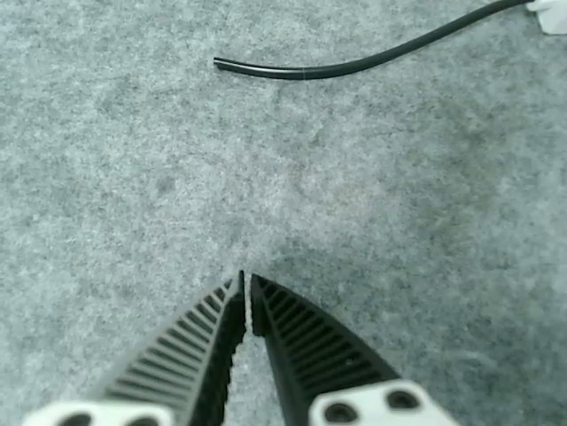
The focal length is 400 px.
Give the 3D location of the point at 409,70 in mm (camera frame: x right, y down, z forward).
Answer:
(52, -58, 162)

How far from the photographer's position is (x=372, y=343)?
0.146m

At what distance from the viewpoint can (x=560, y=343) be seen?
0.144 metres

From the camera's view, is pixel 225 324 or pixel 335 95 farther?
pixel 335 95

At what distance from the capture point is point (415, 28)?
0.165 m

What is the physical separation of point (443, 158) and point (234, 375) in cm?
11.3

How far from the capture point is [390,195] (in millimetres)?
154

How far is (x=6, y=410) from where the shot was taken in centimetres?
14.6

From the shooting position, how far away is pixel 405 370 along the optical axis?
144 mm

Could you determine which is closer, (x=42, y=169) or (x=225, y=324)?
(x=225, y=324)

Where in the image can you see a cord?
(354, 63)

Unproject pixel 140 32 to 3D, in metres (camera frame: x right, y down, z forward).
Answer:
(-0.059, -0.076, 0.169)

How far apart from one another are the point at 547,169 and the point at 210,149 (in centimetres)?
13.1

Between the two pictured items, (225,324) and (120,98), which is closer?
(225,324)

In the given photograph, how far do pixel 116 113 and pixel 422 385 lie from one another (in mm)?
157

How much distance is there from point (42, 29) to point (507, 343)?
22.4 centimetres

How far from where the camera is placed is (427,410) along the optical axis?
0.071m

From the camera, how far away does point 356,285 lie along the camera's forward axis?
14.9cm
